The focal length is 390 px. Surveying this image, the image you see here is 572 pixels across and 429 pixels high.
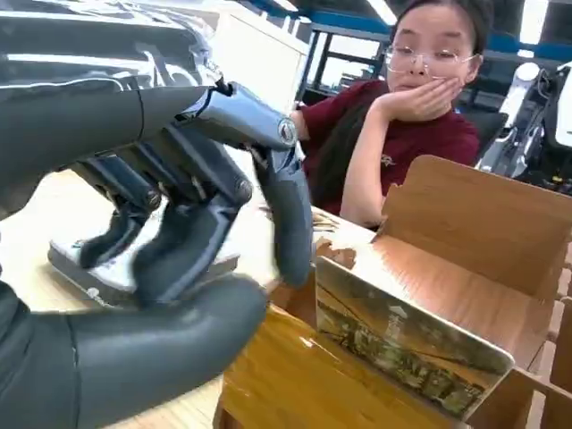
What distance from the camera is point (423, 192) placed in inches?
9.75

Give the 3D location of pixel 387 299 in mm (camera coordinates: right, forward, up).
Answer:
(26, 102, -22)

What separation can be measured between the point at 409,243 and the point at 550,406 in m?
0.135

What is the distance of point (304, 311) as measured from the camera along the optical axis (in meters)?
0.164

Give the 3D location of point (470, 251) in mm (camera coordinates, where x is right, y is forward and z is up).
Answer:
(110, 240, -22)

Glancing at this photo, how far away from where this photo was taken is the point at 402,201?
0.254 meters

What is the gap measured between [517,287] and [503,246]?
0.025 metres

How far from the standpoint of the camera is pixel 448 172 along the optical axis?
240 millimetres

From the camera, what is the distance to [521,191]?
0.224m

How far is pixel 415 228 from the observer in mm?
253

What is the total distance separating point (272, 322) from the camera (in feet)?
0.473

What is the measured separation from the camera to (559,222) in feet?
0.714

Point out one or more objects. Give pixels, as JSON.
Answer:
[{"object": "card", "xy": [407, 341]}]
